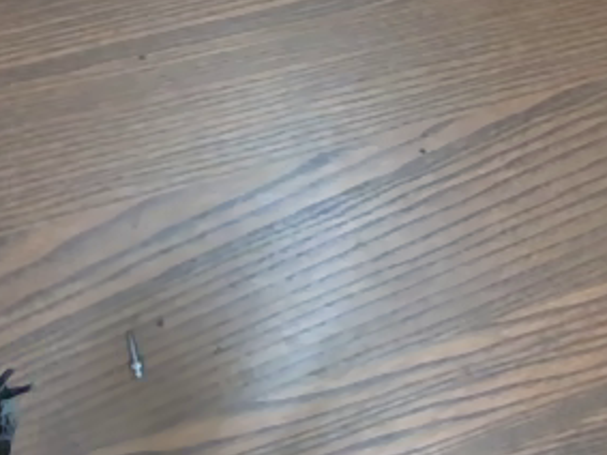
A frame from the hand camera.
Input: Tell me the distance from the viewpoint to the spot at pixel (80, 357).
Output: 14.7 in.
Input: Looking at this photo, what's the depth of the spot at pixel (211, 28)?
Output: 16.1 in.
Input: I want to know how far the spot at pixel (389, 217) is from the camera.
Output: 15.8 in.
Input: Could you estimate how far the spot at pixel (498, 282) is from the camera?
Output: 15.8 in.
Input: How far into the scene is the spot at pixel (535, 222), counting from the camera?
Output: 16.1 in.
Input: What is the distance between the camera and the spot at pixel (136, 378)?
Output: 14.8 in.
